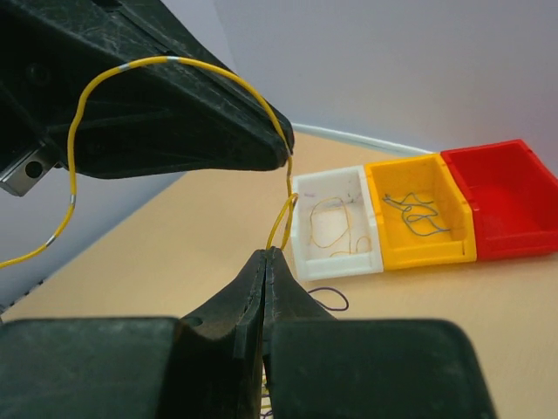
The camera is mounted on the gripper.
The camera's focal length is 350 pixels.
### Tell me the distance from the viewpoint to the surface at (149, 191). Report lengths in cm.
83.4 cm

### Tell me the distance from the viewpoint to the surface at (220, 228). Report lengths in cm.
65.8 cm

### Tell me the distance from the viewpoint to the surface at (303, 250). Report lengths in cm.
51.1 cm

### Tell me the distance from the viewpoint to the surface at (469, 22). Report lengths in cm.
49.0 cm

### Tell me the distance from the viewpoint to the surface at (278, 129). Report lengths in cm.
11.6 cm

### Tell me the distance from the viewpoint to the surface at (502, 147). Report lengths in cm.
51.2 cm

